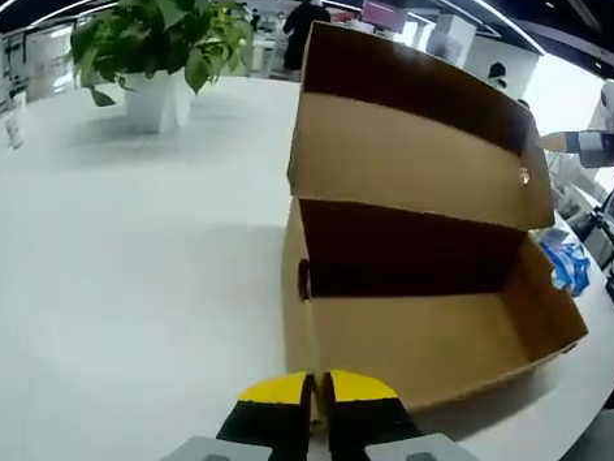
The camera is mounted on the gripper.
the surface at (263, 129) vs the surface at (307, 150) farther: surface at (263, 129)
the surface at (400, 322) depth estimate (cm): 22.5
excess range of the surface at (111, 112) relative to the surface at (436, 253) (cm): 27.7
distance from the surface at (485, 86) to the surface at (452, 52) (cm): 388.4
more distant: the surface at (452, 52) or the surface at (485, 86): surface at (452, 52)
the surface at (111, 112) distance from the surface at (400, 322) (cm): 77.1
